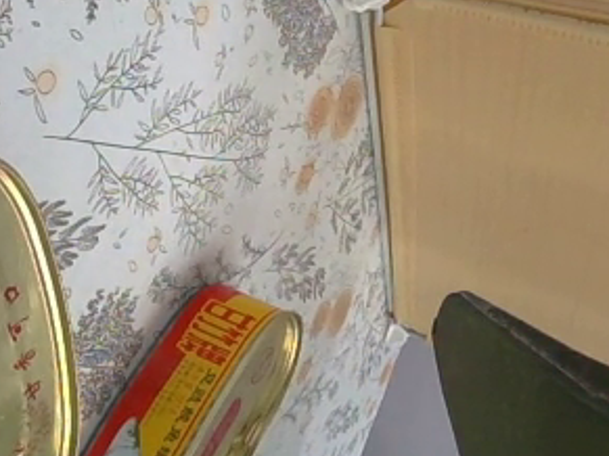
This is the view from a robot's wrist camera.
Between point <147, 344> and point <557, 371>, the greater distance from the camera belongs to point <147, 344>.
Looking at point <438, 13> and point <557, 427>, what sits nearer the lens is point <557, 427>.
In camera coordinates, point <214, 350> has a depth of 36 centimeters.
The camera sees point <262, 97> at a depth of 39 centimeters.
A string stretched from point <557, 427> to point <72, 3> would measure 20 centimeters.
